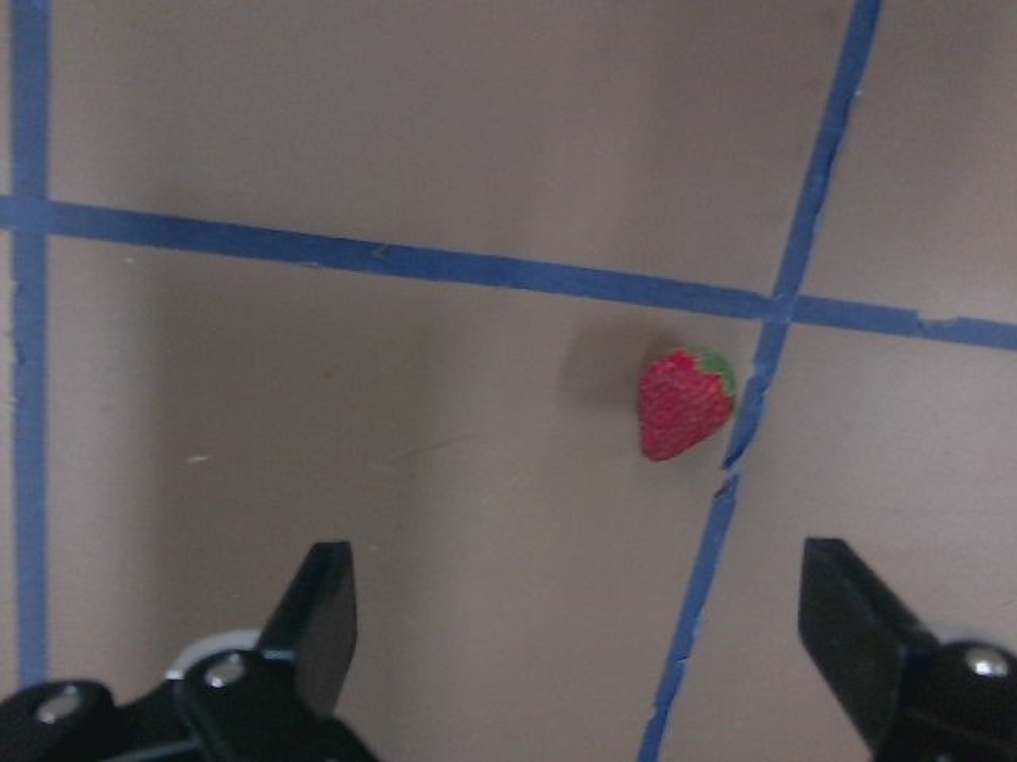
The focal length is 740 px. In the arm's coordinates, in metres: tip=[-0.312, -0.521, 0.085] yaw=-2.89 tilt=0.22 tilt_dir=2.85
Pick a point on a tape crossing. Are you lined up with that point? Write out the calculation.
Tape crossing: pixel (779, 310)
Spot straight below the gripper: (505, 403)
Error right in the picture ≈ 0.096 m
Error up in the picture ≈ 0.027 m
Picture right, in the arm's axes = (cos(yaw), sin(yaw)) = (cos(-2.89), sin(-2.89)) = (-0.969, -0.249)
Picture up, in the arm's axes = (-sin(yaw), cos(yaw)) = (0.249, -0.969)
Move = error right × picture right + error up × picture up = 0.096 × (-0.969, -0.249) + 0.027 × (0.249, -0.969) = (-0.086, -0.050) m
New position = tip + move = (-0.312, -0.521) + (-0.086, -0.050) = (-0.398, -0.571) m
Length of the move = √((-0.086)² + (-0.050)²) = 0.099 m
Lined up (within 0.02 m)? 0.099 ≥ 0.02, so no
